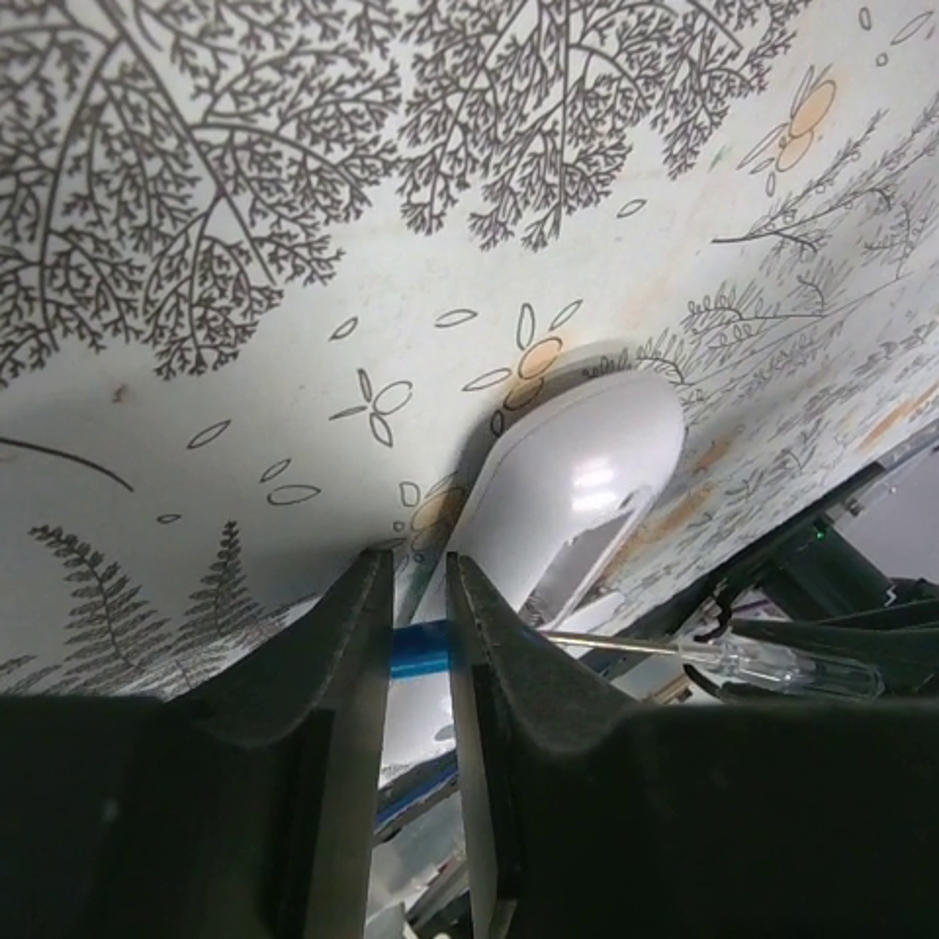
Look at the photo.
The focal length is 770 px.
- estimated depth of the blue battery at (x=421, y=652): 15 centimetres
